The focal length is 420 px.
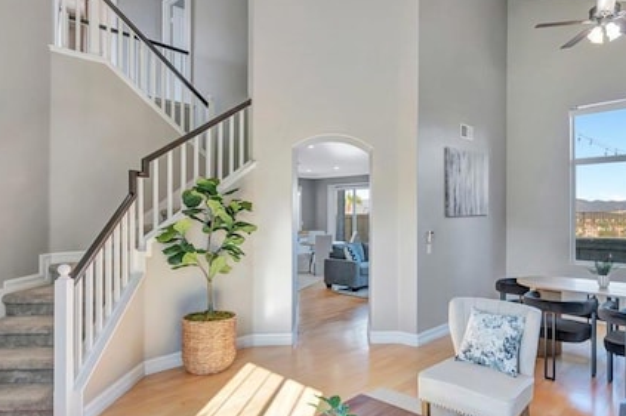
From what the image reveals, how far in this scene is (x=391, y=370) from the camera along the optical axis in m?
3.97

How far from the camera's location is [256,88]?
4.89 meters

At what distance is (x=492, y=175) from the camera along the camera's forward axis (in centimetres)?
587

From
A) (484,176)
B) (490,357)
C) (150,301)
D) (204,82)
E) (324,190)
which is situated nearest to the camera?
(490,357)

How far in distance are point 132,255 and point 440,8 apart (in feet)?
14.1

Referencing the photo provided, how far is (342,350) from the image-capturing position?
4.60 meters

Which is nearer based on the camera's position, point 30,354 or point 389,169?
point 30,354

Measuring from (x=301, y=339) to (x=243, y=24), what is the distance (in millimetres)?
4887

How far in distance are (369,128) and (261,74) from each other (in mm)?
1347

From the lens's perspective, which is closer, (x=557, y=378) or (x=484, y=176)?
(x=557, y=378)

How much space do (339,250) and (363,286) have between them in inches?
34.0

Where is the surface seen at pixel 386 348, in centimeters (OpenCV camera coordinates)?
(84, 156, 460)

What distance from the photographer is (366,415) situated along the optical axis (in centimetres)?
226

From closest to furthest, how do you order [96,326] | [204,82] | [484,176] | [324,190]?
1. [96,326]
2. [484,176]
3. [204,82]
4. [324,190]

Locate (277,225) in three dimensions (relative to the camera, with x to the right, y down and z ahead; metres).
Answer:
(-0.37, 0.20, 4.82)

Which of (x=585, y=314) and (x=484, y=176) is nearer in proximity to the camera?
(x=585, y=314)

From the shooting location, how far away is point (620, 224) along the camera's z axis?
516 cm

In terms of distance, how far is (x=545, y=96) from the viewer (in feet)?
18.9

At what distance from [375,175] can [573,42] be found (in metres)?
2.43

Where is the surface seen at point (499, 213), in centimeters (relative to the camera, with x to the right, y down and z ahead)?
(279, 9, 601)

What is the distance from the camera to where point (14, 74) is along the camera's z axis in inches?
172

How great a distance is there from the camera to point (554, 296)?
4210 mm

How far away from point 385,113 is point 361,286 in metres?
4.14
